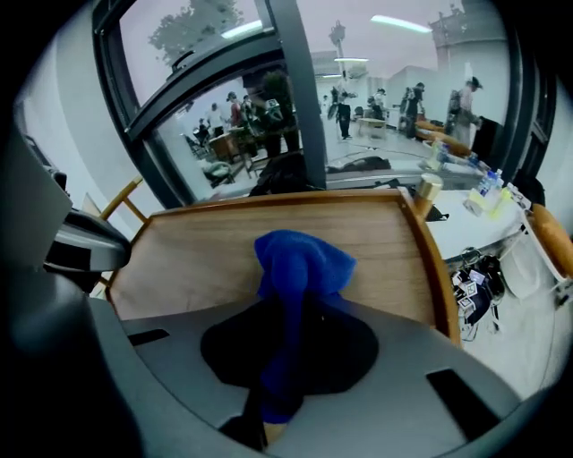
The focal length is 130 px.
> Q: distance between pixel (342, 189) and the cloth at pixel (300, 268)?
59.6 cm.
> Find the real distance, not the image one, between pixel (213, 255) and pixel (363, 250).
18.6 cm.
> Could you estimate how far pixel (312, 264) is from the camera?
9.9 cm.
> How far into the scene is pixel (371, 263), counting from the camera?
11.4 cm.
